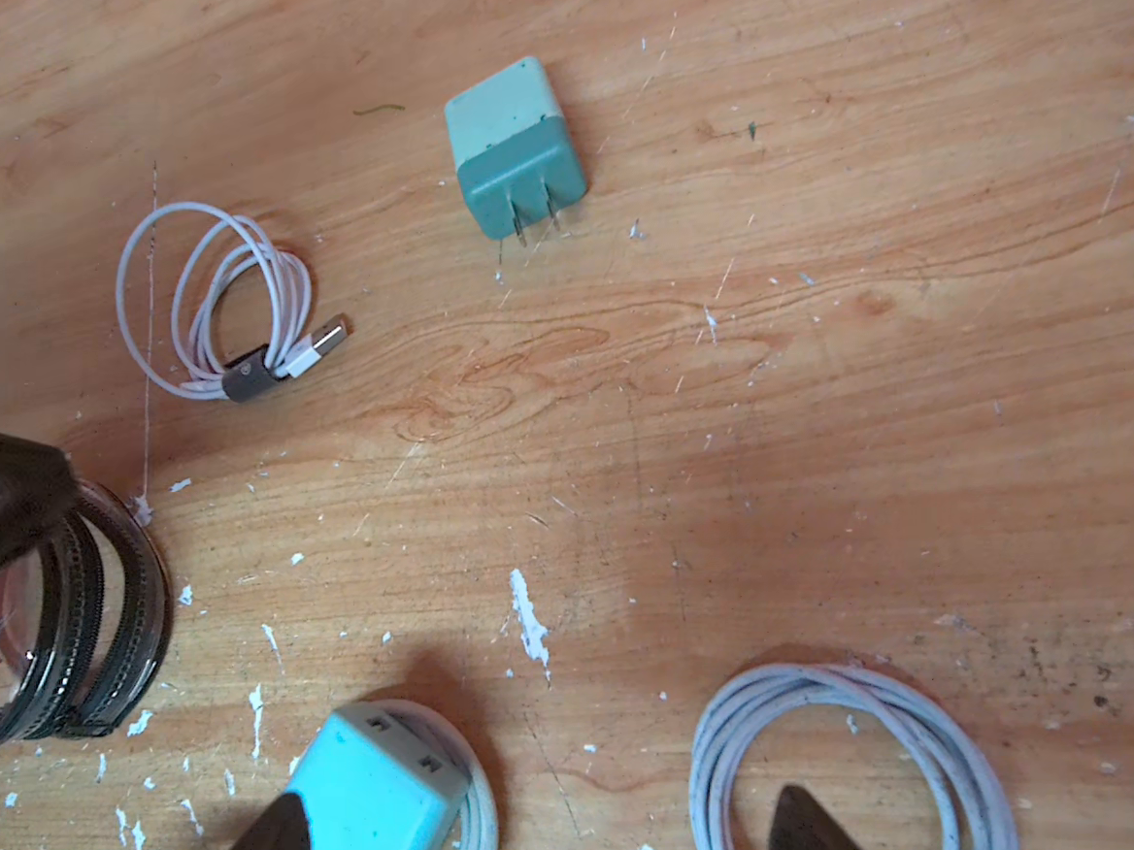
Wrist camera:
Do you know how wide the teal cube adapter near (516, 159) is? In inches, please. 1.6 in
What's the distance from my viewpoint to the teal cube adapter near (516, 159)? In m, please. Depth: 0.219 m.
